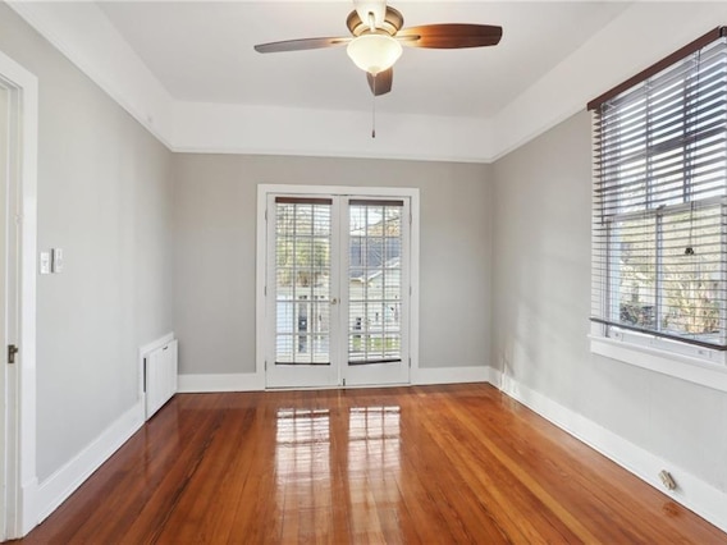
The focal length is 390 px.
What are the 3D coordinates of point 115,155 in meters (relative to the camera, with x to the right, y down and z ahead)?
(-1.75, -0.83, 2.79)

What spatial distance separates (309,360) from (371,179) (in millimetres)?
2023

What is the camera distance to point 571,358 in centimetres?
306

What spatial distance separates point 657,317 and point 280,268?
10.4 ft

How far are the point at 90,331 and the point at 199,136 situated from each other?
2258 mm

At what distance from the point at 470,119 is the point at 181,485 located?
417cm

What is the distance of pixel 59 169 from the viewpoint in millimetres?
2156

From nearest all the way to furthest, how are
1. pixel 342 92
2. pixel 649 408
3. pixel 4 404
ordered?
pixel 4 404 → pixel 649 408 → pixel 342 92

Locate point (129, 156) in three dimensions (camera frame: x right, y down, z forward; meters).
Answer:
(-1.79, -0.89, 3.01)

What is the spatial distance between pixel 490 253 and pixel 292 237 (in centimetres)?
219

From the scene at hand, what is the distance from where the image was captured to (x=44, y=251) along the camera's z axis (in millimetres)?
2033

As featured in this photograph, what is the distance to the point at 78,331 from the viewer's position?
2.35m

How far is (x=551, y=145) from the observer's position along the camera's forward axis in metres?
3.31

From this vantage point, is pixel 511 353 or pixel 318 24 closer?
pixel 318 24

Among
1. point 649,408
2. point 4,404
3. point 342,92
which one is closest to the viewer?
point 4,404

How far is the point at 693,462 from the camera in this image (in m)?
2.08

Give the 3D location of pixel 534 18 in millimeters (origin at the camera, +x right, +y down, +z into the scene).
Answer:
(1111, -1650, 2537)

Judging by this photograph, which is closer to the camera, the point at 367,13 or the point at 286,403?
the point at 367,13

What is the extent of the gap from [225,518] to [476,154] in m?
3.95

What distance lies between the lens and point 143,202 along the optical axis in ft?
10.7

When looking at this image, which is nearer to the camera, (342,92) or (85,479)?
(85,479)

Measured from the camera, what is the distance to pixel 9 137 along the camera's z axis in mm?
1842

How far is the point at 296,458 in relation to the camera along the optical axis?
262 centimetres
